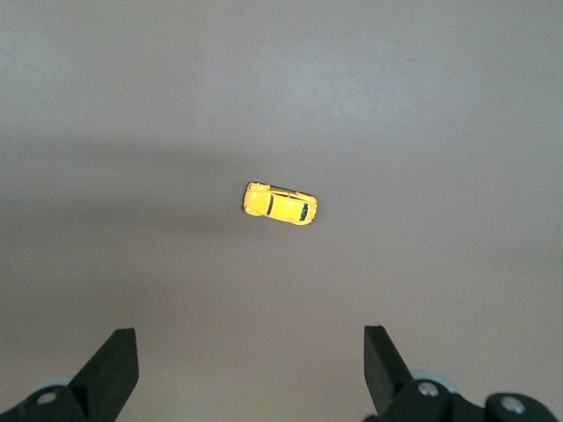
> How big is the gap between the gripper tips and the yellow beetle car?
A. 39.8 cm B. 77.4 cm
A
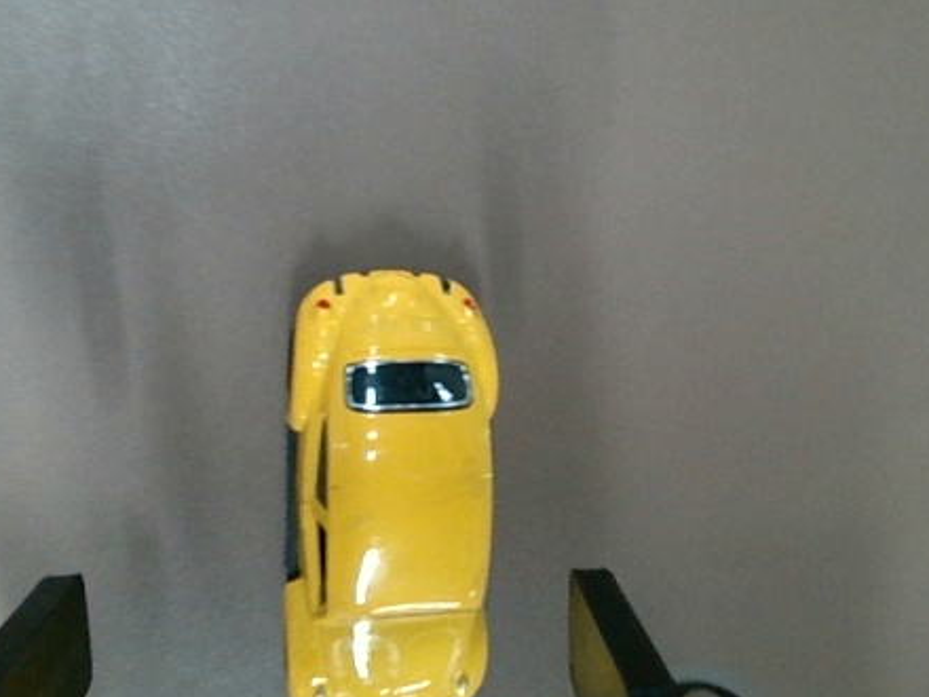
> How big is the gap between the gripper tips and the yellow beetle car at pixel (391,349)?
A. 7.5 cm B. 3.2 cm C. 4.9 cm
C
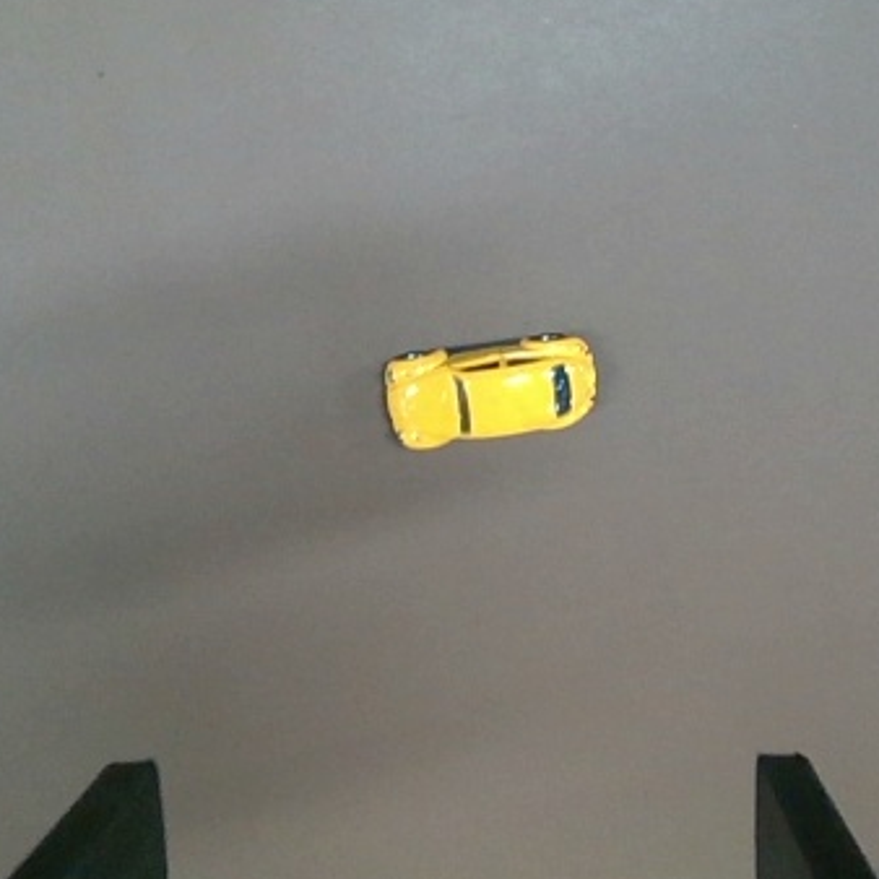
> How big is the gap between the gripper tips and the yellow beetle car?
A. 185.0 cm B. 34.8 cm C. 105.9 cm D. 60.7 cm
B
